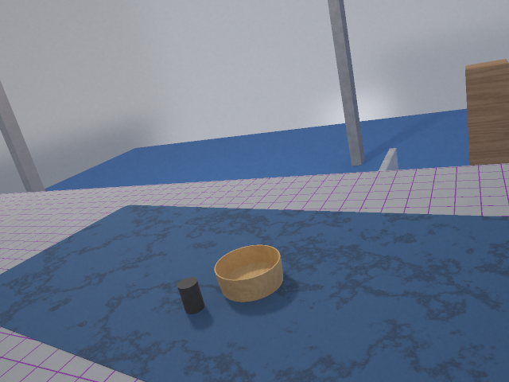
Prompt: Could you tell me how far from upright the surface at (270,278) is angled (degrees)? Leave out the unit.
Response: 3

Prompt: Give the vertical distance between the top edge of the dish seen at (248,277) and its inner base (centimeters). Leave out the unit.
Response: 1.9

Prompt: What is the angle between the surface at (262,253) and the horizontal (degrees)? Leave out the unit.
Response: 87

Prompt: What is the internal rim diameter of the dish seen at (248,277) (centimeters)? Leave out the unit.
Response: 6.1

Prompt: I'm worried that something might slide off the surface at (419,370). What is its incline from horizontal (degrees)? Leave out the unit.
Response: 0

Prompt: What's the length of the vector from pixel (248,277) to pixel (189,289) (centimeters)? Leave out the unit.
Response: 6.3

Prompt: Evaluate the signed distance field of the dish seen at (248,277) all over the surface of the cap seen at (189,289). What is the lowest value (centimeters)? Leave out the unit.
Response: 1.8

